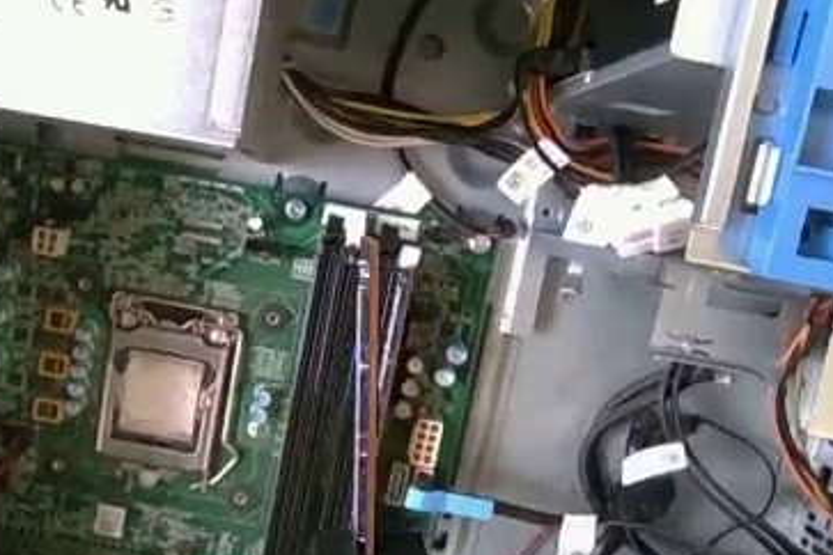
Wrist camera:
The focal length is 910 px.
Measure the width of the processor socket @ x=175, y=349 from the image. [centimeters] 4.9 centimeters
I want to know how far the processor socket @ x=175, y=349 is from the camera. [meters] 0.358 meters
